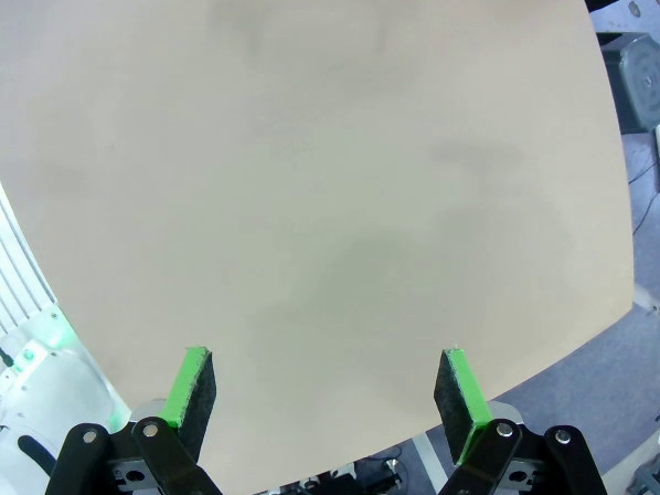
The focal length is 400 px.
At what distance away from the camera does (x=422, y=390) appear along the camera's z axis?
0.394 metres

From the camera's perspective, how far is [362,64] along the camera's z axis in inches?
11.60

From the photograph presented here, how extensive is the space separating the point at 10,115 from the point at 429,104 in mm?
367

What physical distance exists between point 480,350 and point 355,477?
1559 millimetres

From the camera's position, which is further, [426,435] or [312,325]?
[426,435]

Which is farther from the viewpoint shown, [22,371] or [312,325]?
[22,371]

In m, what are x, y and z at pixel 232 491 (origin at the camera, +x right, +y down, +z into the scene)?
(-0.116, 0.287, 0.400)

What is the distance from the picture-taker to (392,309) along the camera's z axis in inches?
14.18

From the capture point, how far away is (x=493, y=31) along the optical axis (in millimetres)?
299

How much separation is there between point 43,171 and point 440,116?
343mm

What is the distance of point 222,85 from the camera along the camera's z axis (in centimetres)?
28.3

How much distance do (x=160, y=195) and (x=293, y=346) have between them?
17.7 centimetres

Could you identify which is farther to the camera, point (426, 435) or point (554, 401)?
point (554, 401)

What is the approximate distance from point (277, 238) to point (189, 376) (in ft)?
0.724

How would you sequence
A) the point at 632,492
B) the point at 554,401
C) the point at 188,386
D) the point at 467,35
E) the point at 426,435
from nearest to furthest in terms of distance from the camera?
the point at 188,386, the point at 467,35, the point at 426,435, the point at 554,401, the point at 632,492

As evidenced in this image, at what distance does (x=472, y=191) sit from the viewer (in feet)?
1.111

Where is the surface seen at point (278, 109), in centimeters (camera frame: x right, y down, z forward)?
(-4.0, -10.7, 29.6)

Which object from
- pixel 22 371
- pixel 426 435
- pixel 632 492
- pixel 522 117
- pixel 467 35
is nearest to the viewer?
pixel 467 35

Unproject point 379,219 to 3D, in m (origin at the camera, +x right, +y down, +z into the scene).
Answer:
(0.041, -0.024, 0.333)

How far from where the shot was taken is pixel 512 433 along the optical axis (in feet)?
0.281

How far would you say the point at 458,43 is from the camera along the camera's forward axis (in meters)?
0.299

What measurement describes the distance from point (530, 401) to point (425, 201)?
1677mm

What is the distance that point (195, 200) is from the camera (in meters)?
0.305
